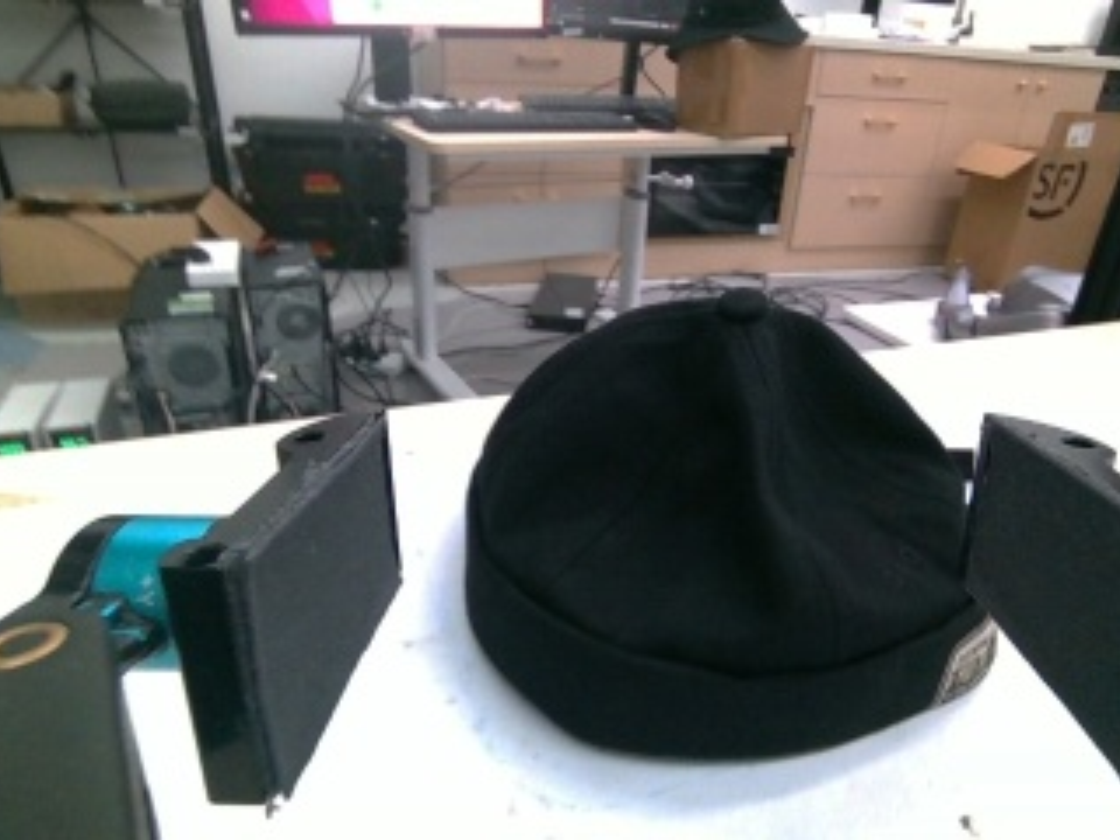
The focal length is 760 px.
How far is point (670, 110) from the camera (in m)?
1.706
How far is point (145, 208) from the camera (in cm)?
226.2
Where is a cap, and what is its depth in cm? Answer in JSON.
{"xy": [726, 614], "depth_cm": 21.1}
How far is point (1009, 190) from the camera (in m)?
2.716
